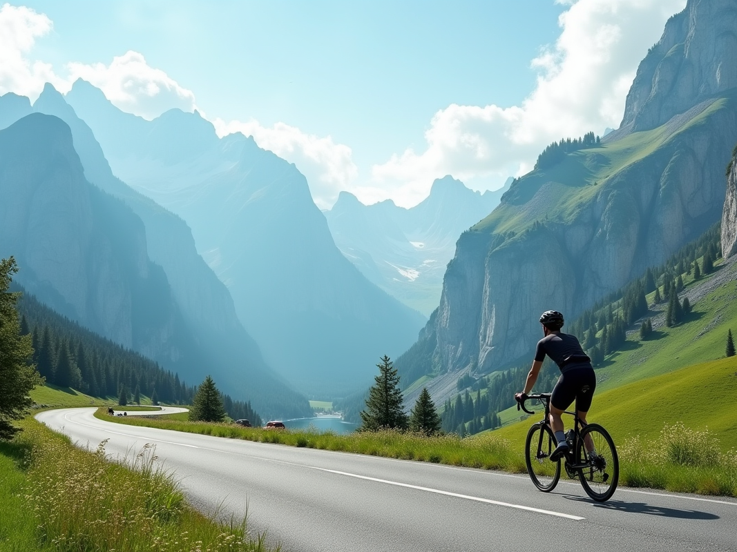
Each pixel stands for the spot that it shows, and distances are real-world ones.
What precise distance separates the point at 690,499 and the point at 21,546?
9.91 meters

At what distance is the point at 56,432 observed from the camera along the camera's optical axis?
30.6 m

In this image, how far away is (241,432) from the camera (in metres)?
29.2

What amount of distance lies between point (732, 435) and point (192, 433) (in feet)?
154

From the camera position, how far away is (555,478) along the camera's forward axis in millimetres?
10114

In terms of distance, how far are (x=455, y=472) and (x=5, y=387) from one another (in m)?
16.4

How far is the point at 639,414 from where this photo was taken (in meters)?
65.4

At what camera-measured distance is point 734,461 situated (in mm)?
12022

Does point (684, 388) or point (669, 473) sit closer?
point (669, 473)

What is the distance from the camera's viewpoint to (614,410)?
7059 cm

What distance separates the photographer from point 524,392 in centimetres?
1029

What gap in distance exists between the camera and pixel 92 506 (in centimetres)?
798

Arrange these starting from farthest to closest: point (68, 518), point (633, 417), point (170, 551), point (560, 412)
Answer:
1. point (633, 417)
2. point (560, 412)
3. point (68, 518)
4. point (170, 551)

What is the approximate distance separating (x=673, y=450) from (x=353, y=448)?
10.3 metres

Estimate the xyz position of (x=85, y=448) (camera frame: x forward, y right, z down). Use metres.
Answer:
(19.29, -9.42, 5.74)

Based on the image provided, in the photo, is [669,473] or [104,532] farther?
[669,473]

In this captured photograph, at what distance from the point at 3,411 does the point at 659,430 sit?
58.1m

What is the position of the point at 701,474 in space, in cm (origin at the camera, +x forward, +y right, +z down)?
(1045, 623, 371)

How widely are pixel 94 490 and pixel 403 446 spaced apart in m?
11.4

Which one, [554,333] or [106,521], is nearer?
[106,521]

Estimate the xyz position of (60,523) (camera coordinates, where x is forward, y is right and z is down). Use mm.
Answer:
(7708, -4088, 3291)

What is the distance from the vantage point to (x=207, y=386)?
67.6m

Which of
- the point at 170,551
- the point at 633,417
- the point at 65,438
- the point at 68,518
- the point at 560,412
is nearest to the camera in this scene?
the point at 170,551
